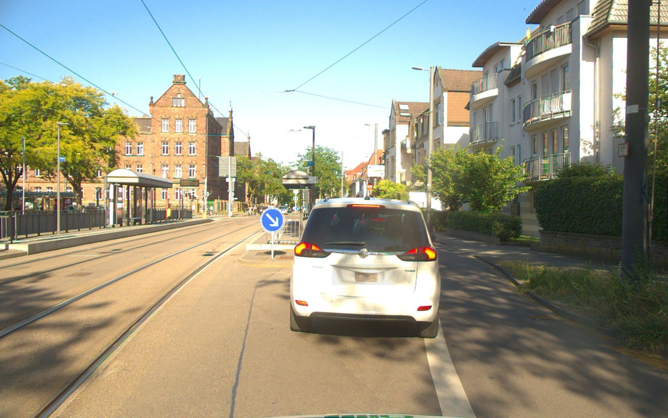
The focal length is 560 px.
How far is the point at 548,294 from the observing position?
32.8ft

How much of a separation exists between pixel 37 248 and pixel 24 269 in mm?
4319

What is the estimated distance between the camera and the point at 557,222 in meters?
18.1

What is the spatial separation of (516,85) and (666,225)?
2231 cm

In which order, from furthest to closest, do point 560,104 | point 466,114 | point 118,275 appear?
point 466,114, point 560,104, point 118,275

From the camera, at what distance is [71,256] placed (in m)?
17.2

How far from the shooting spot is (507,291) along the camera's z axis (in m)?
10.9

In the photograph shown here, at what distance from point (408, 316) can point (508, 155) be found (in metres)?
30.2

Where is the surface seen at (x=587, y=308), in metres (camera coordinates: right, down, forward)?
(3.75, 1.48, 8.47)

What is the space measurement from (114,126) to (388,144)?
33968 millimetres

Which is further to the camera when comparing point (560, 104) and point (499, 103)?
point (499, 103)

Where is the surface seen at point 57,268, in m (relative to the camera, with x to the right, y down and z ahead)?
(-7.01, 1.49, 13.97)

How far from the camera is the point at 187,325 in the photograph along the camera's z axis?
725cm

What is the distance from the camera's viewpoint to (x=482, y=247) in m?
22.2

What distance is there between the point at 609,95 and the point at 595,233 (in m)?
10.4

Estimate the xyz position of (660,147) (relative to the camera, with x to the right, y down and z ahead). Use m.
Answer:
(10.50, -1.82, 18.36)

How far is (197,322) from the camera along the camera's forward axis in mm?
7545

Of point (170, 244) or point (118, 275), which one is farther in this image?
point (170, 244)

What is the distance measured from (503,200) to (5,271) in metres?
22.8

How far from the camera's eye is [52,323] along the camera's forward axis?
741cm

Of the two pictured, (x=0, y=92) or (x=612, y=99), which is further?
(x=0, y=92)

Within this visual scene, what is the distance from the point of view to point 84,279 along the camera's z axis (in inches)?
465

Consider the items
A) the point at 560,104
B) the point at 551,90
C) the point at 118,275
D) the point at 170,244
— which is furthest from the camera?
the point at 551,90
